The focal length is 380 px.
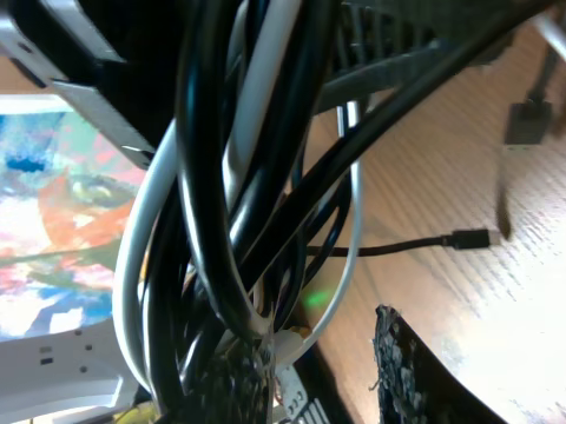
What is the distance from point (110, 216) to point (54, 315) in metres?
0.42

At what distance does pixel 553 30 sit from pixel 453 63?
11.2cm

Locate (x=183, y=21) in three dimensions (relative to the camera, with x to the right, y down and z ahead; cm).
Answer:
(-2.4, -4.6, 9.3)

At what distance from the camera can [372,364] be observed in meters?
0.31

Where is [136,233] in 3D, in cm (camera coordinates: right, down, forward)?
(-3.1, 0.5, 8.5)

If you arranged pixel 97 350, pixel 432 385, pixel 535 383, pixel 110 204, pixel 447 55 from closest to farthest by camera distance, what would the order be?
pixel 432 385 → pixel 447 55 → pixel 535 383 → pixel 97 350 → pixel 110 204

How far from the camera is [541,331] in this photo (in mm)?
180

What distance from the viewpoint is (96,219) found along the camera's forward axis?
995mm

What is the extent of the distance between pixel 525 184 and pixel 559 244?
0.03 metres

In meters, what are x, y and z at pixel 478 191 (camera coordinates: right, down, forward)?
(0.107, -0.011, 0.201)

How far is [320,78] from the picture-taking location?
2.83 inches

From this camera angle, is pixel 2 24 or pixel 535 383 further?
pixel 535 383

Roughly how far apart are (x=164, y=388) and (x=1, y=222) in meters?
0.98

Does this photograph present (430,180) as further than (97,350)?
No

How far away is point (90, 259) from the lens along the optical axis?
108.9cm

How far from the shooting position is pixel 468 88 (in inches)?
7.75

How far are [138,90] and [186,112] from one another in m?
0.04

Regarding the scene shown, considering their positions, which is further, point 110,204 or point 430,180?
point 110,204

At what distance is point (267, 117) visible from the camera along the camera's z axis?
0.246ft

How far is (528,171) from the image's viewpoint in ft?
0.57

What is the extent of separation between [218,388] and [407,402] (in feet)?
0.10

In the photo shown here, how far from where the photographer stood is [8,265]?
38.73 inches

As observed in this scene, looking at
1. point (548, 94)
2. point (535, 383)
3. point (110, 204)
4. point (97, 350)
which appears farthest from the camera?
point (110, 204)
